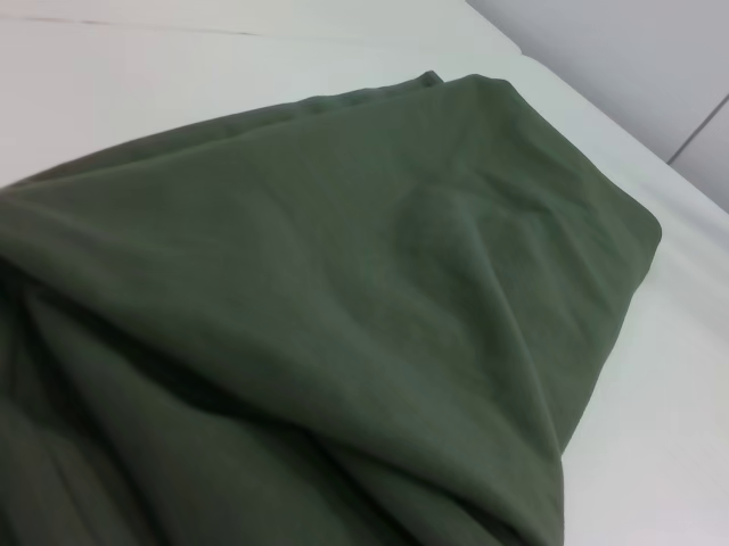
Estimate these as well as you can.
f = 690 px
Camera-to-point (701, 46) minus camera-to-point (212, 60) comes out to 0.34 m.
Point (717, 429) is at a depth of 0.40 m.
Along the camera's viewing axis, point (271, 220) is 0.31 m out.
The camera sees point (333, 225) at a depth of 0.35 m.
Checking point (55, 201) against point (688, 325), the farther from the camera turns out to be point (688, 325).
